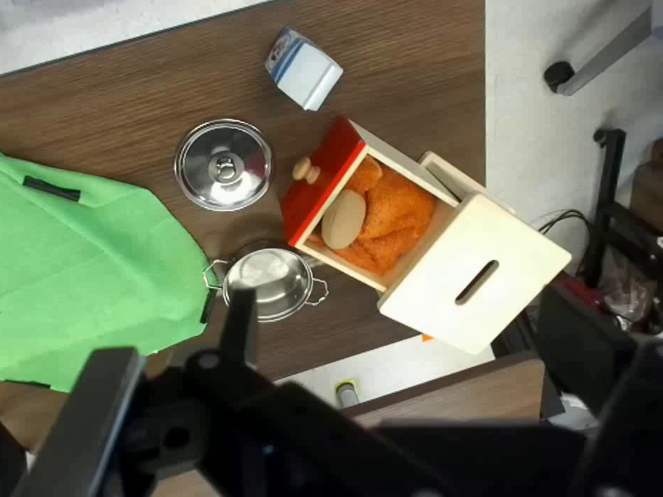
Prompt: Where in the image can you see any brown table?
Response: [109, 122]

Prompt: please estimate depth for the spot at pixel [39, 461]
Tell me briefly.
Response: Approximately 8.0 centimeters.

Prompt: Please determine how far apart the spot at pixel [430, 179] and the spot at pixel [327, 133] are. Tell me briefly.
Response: Best guess: 11.2 centimeters.

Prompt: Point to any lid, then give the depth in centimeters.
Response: [224, 166], 50.1 centimeters

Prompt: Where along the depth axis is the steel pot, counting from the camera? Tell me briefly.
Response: 58.3 centimeters, roughly.

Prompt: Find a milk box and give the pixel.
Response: [303, 73]

